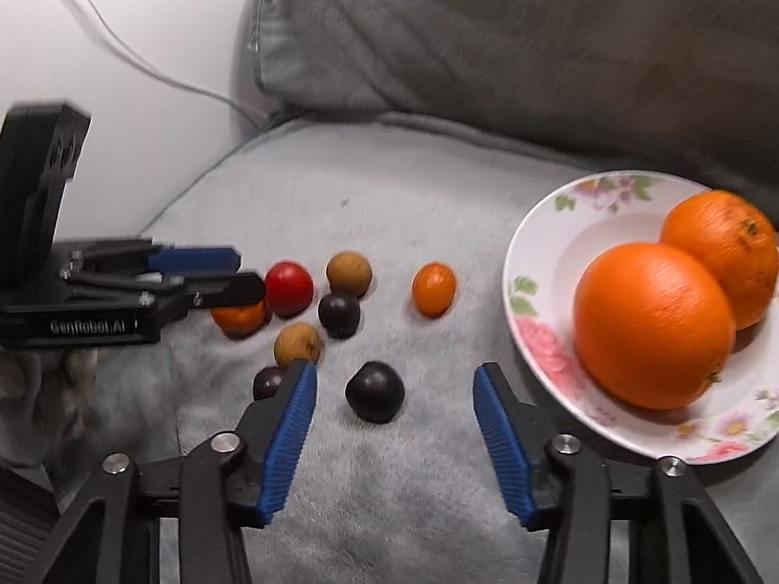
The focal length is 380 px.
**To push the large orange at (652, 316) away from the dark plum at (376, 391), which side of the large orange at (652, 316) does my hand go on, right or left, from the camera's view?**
left

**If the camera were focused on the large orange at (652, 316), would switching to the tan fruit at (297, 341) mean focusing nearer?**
no

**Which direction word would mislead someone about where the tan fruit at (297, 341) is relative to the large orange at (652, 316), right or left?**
right

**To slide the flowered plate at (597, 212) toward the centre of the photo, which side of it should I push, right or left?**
right

